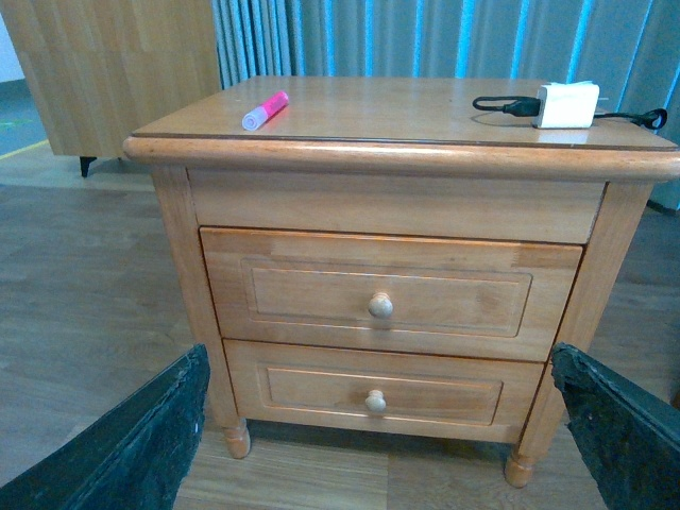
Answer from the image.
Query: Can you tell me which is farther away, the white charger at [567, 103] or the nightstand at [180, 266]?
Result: The nightstand
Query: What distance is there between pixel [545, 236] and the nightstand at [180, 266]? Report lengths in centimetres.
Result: 36.3 cm
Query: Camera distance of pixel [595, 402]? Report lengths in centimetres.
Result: 8.4 cm
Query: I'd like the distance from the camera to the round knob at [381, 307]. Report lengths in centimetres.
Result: 42.4 cm
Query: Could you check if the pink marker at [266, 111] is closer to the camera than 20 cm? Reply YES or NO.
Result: NO
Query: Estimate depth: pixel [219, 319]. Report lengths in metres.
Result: 0.480 m
